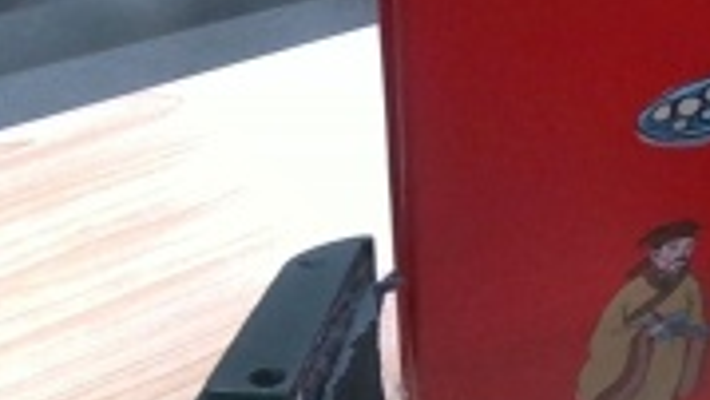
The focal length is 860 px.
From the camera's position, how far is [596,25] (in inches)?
2.89

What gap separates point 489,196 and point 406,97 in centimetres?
1.4

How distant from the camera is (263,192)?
1.253 ft

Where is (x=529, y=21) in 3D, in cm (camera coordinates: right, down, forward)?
(1.5, -1.5, 7.3)

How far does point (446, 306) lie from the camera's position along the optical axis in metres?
0.09

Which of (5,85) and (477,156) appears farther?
(5,85)

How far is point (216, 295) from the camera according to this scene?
1.095 ft

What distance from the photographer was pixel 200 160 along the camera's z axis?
401mm

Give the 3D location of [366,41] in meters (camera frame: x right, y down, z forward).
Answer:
(0.009, -0.087, 0.484)

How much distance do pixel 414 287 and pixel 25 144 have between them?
14.24 inches

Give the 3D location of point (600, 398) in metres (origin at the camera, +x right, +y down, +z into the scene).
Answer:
(0.032, 0.026, 0.106)

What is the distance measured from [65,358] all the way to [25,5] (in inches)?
66.18

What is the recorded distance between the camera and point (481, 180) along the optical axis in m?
0.08

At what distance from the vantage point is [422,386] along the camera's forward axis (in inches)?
3.82

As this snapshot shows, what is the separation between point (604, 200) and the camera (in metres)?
0.08

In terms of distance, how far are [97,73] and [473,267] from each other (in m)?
1.64

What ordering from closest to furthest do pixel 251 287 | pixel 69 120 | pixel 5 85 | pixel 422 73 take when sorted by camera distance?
pixel 422 73 < pixel 251 287 < pixel 69 120 < pixel 5 85

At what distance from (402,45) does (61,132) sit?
0.38 meters

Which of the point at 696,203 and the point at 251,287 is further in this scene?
the point at 251,287

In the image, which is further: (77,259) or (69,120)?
(69,120)

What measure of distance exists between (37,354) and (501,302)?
0.26 m

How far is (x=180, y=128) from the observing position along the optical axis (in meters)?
0.42

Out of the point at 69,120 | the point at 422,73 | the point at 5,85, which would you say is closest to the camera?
the point at 422,73
